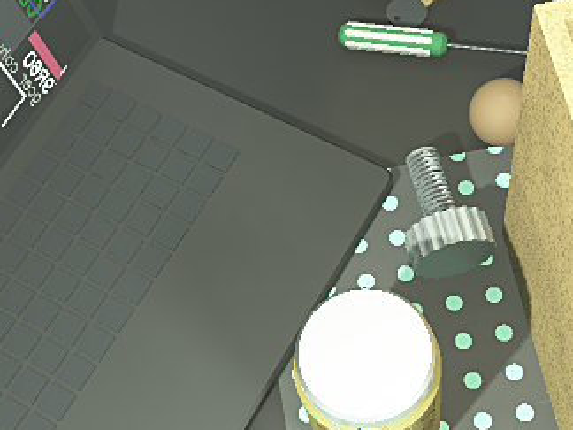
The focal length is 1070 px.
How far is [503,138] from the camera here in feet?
2.023

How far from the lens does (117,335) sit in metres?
0.608

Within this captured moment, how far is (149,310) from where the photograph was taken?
612mm

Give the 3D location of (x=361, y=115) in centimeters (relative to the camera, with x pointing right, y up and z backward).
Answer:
(4.7, 6.1, -66.4)

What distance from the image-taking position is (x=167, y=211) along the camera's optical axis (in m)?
0.637

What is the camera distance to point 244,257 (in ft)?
2.028

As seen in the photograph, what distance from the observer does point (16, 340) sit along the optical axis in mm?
613

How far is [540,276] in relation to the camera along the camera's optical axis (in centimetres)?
52.7

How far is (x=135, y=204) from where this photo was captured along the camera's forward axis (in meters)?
0.642

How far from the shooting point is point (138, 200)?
643 millimetres
